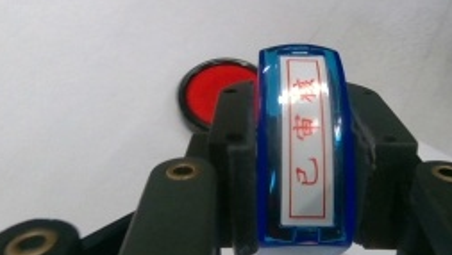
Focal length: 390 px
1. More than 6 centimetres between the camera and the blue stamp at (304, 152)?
Yes
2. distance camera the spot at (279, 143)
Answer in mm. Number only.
93
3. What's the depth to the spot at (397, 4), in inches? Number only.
14.0
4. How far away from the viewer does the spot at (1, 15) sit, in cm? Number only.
32.9
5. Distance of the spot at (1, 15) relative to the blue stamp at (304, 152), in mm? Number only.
321
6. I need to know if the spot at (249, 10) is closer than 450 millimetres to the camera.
Yes
